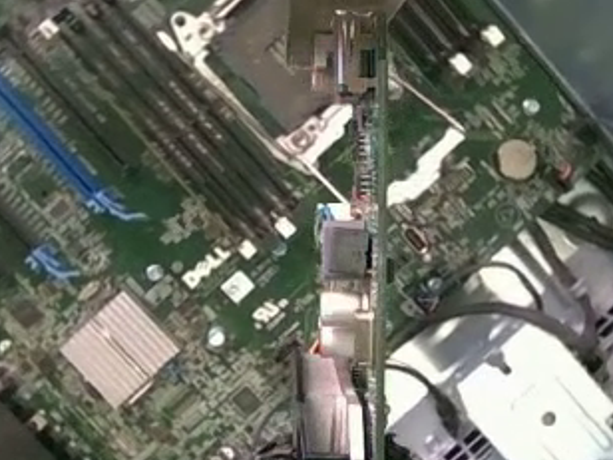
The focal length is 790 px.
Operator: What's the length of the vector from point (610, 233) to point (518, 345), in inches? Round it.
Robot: 5 in.
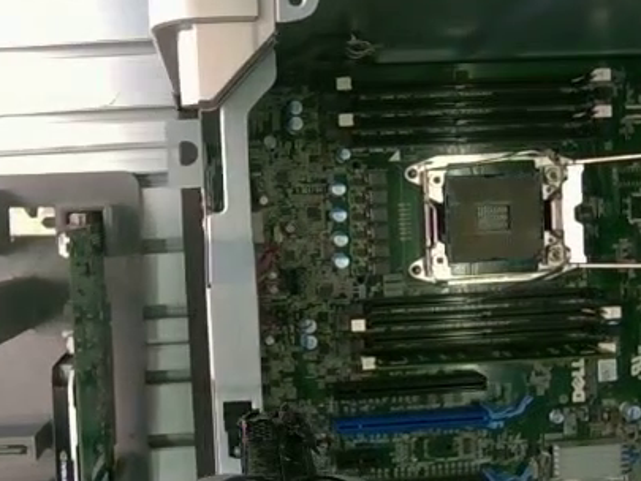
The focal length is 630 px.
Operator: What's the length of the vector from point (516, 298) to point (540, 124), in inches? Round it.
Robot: 4 in.
